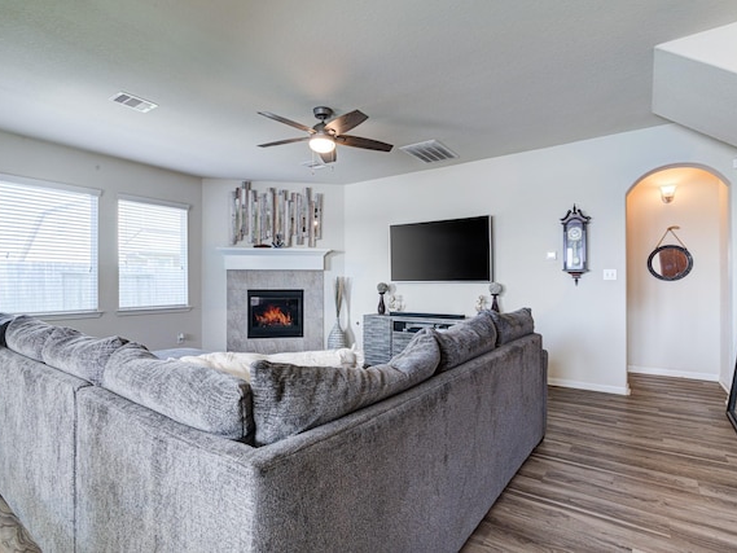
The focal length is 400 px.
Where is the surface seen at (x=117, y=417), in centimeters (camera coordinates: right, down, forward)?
(-81, 45, 131)

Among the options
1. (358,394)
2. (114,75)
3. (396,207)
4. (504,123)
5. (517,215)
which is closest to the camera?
(358,394)

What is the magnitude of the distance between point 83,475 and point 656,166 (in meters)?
4.85

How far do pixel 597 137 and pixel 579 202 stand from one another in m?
0.67

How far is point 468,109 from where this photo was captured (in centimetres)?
343

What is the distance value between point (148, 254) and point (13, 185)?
1450 mm

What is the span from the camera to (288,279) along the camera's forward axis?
596cm

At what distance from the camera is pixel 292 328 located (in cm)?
598

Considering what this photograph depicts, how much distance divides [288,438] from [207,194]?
17.7 ft

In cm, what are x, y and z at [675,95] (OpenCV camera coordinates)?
(228, -134, 292)

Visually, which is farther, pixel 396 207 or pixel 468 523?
pixel 396 207

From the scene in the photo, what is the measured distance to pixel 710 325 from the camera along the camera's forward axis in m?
4.55

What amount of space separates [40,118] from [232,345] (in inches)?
132

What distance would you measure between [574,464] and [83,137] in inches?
204

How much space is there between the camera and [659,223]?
15.9 ft

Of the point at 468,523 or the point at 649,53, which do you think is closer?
the point at 468,523

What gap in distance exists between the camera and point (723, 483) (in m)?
2.28

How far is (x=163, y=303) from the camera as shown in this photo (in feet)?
17.4

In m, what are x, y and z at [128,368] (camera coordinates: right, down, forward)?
(-0.84, 0.32, 1.43)

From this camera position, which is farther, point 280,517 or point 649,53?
point 649,53

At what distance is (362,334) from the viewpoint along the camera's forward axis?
593cm

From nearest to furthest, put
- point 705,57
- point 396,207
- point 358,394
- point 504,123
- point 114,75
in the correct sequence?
point 358,394 → point 705,57 → point 114,75 → point 504,123 → point 396,207

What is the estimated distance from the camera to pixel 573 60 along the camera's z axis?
266 cm
